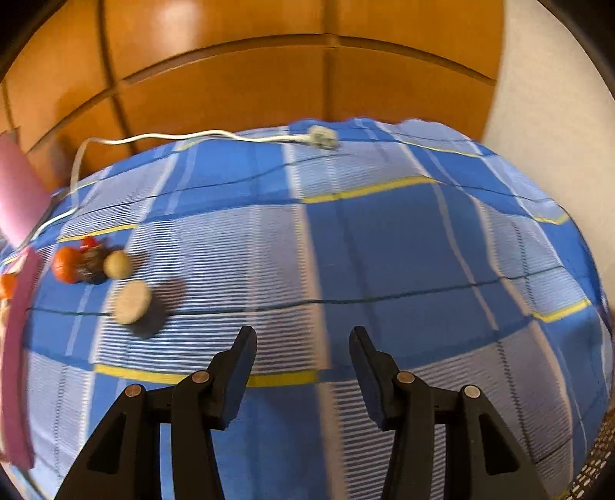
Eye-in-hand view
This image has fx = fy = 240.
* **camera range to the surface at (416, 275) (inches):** 6.3
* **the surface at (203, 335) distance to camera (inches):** 5.4
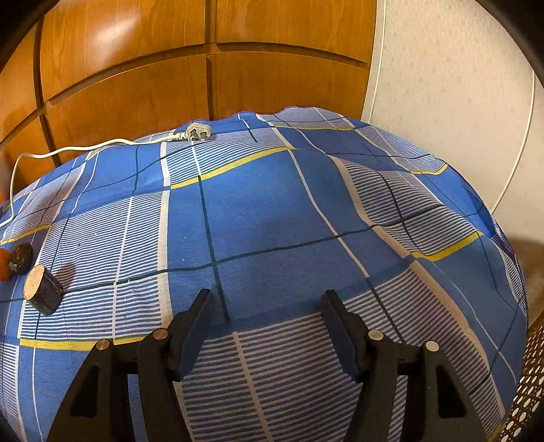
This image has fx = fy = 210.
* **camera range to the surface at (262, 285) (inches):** 5.1
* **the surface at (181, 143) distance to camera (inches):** 8.7
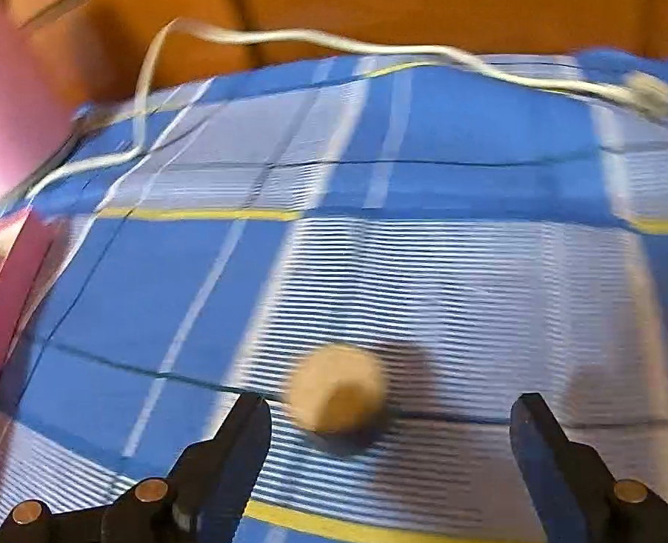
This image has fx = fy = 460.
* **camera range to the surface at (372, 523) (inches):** 5.3
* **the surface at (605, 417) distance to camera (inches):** 5.3
